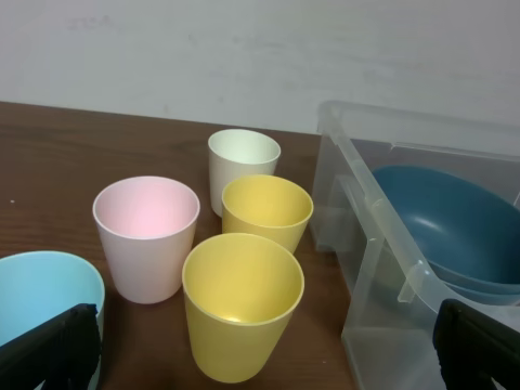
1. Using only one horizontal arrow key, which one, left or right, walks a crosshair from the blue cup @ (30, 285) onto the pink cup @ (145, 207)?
Right.
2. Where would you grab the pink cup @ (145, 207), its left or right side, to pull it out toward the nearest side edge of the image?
Left.
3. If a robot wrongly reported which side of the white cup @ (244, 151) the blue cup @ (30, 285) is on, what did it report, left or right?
Right.
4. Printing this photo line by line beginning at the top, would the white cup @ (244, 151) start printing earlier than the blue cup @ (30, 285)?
Yes.
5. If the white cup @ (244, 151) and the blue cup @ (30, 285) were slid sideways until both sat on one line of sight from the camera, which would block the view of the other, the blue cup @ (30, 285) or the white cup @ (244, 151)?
The blue cup.
